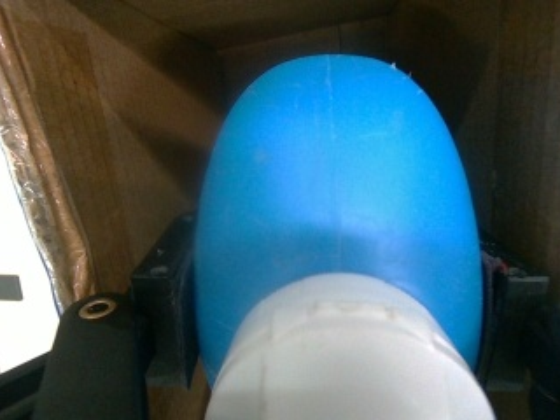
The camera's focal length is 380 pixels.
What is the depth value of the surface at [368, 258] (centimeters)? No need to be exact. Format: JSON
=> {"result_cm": 7}
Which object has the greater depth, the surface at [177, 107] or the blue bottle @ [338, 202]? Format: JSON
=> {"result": "surface at [177, 107]"}
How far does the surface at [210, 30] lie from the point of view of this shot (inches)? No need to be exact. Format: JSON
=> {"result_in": 6}
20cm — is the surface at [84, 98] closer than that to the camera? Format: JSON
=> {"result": true}
